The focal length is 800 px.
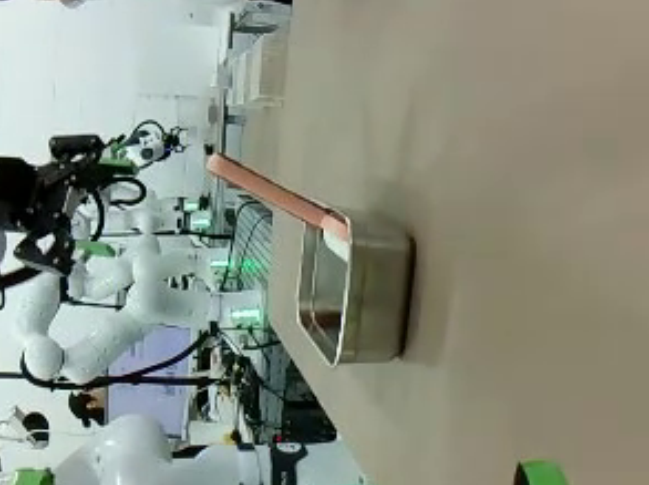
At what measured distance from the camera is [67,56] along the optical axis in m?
4.64

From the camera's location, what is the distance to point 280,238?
46.79 inches

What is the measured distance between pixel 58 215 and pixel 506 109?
50.3 centimetres

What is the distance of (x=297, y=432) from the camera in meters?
2.30

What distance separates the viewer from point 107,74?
4729mm

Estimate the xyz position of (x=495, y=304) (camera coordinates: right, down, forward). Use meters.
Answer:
(0.107, 0.038, 0.494)

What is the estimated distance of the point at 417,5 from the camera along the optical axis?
0.67 meters

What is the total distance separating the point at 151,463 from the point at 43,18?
4.16 metres

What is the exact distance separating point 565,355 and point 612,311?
0.162 feet

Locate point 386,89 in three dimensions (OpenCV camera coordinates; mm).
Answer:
(58, -143, 742)

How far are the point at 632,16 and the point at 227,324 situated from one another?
78.58 inches

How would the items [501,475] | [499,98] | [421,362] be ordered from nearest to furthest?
[501,475] < [499,98] < [421,362]

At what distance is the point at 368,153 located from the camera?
780 mm

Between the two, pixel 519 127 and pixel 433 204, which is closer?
pixel 519 127

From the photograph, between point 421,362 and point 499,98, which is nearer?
point 499,98

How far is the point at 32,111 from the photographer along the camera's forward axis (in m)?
4.62

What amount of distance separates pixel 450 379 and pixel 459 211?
118 millimetres

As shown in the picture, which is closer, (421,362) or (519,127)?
(519,127)

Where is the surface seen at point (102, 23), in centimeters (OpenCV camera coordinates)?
(-134.7, -135.1, 467.4)

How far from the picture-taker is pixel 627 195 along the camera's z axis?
364mm

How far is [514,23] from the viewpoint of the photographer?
1.600 feet

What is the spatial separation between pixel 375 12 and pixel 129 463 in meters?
0.67

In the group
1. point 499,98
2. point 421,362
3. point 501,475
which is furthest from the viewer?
point 421,362
